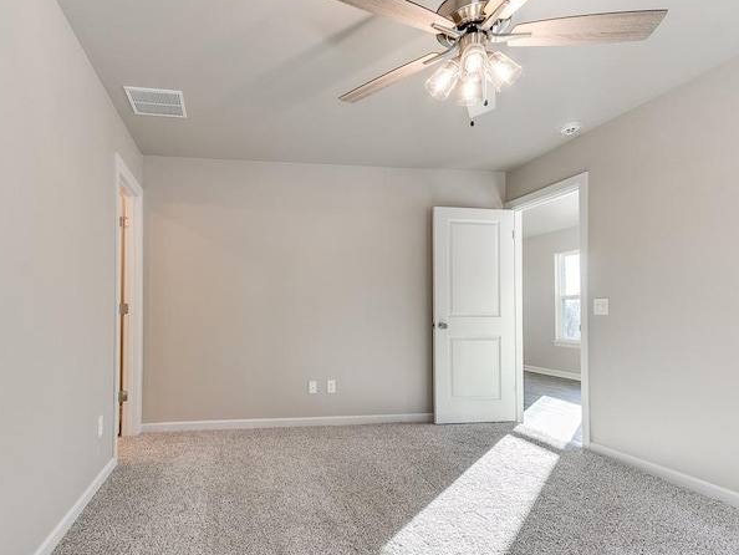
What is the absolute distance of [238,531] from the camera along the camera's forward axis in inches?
84.3

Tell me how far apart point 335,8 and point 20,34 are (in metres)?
1.21

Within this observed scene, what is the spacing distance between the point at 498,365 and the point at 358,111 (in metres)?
2.54

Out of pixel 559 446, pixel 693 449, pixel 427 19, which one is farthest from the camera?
pixel 559 446

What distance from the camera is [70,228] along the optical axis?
2.23m

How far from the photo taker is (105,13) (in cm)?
211

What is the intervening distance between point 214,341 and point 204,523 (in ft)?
6.59

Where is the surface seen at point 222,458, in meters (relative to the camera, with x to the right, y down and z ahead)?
(-1.00, 1.22, 3.21)

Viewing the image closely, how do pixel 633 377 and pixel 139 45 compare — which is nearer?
pixel 139 45

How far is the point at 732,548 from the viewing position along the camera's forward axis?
2041 mm

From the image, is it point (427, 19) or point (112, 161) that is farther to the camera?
point (112, 161)

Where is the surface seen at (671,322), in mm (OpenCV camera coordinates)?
(1782, 270, 2864)

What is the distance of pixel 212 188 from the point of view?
4.15m

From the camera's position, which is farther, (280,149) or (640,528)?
(280,149)

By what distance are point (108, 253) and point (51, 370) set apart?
1.08m

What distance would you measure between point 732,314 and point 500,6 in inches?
79.5

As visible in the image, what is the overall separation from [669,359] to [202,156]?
3739 mm

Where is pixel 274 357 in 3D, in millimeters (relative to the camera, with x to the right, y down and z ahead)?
(-828, 699, 4151)

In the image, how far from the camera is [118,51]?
2412 mm

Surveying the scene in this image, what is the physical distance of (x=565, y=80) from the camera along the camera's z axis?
9.09 feet

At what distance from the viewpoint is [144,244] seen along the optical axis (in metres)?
3.98

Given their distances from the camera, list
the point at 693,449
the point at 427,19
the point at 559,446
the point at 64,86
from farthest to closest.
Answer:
the point at 559,446 > the point at 693,449 > the point at 64,86 > the point at 427,19

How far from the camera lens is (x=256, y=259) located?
4.18 meters
